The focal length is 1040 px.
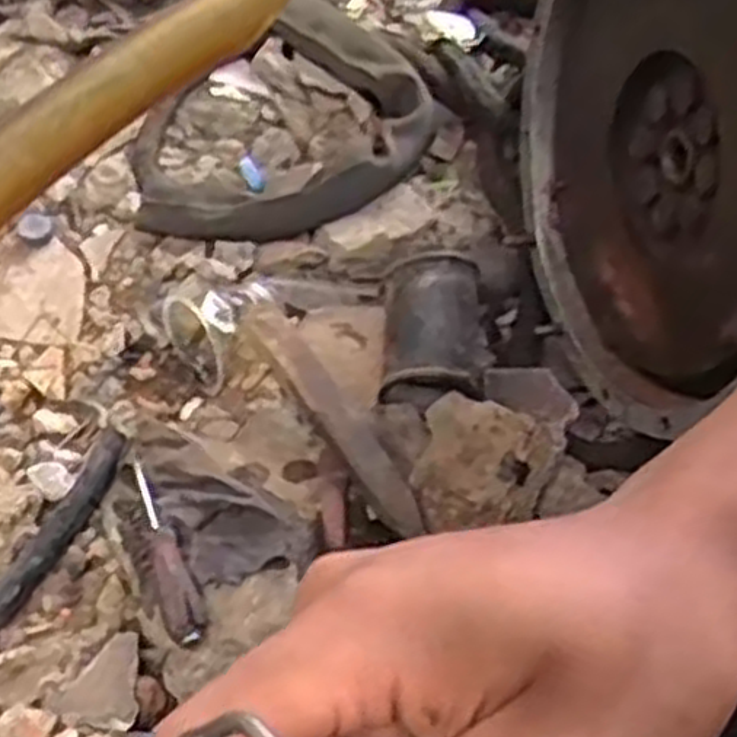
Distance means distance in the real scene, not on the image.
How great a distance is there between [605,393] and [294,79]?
0.483 meters

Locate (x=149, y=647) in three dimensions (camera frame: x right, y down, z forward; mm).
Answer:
(-164, 209, 749)

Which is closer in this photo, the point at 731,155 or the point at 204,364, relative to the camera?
the point at 731,155

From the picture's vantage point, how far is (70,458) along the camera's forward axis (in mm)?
848

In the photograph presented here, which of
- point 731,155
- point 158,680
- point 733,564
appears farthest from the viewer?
point 158,680

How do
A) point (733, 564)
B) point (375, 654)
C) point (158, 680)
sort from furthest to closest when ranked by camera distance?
point (158, 680) → point (733, 564) → point (375, 654)

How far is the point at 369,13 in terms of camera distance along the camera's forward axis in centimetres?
121.0

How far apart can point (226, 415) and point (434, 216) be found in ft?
0.876

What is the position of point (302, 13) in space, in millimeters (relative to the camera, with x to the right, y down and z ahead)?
(-69, -348, 1090)

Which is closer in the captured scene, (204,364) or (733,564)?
(733,564)

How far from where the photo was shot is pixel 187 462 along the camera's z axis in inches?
32.25

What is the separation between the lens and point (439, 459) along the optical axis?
0.837 m

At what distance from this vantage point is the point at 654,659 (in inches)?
7.80

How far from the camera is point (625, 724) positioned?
193mm

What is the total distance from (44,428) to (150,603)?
0.189m

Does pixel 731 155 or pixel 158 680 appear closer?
pixel 731 155

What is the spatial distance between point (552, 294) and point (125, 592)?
16.54 inches

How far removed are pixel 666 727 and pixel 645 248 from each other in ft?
1.945

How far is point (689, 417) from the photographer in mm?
697

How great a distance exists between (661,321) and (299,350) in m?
0.284

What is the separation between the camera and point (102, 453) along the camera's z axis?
0.815 meters

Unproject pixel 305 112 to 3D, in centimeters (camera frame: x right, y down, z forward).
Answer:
(-6.6, -25.2, 108.7)

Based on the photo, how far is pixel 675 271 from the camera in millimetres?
721
